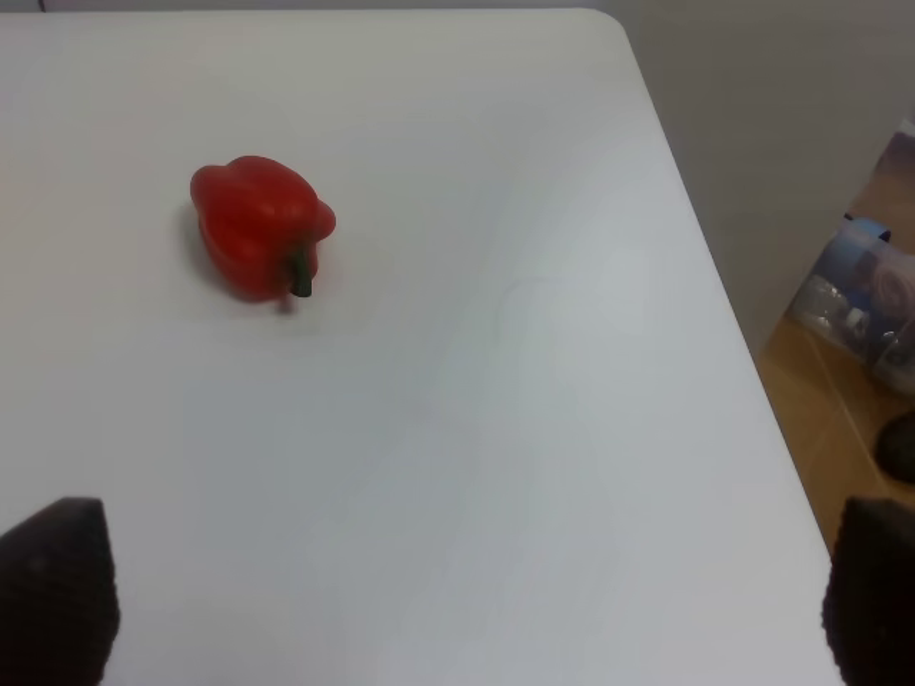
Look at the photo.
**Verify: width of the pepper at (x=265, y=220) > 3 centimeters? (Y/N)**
Y.

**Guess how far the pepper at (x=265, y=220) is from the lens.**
398 millimeters.

